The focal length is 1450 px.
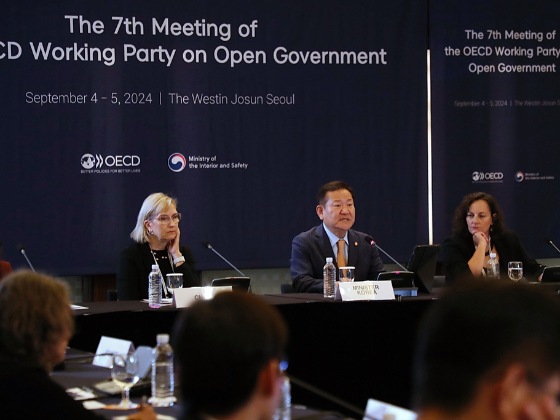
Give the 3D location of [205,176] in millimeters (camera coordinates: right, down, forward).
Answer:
(-538, -238, 10437)

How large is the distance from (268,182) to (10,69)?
204cm

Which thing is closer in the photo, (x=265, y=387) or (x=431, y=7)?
(x=265, y=387)

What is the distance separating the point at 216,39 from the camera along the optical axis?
410 inches

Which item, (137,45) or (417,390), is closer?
(417,390)

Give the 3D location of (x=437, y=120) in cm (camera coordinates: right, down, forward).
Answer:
(119, -67, 1101)

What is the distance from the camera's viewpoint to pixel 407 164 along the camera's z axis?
10.9 meters

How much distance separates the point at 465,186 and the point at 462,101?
0.65 meters

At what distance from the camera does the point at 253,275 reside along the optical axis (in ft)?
36.0

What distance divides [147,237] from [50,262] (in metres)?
1.38

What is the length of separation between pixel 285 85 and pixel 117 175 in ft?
4.72

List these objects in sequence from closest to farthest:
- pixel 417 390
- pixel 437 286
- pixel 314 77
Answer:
pixel 417 390 < pixel 437 286 < pixel 314 77

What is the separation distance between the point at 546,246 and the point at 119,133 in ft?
11.1

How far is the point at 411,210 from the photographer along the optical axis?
10868mm

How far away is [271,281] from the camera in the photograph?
36.3ft

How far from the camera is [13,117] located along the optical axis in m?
9.83

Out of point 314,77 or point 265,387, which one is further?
point 314,77

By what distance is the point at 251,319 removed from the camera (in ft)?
6.79

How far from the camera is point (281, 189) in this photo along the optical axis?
1063cm

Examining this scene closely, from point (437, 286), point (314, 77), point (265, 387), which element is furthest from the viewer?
point (314, 77)

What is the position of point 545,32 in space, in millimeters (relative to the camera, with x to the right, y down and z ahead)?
(2055, -1370, 11260)

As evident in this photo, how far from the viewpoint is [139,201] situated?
33.6 ft

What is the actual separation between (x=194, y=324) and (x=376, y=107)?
8.88m
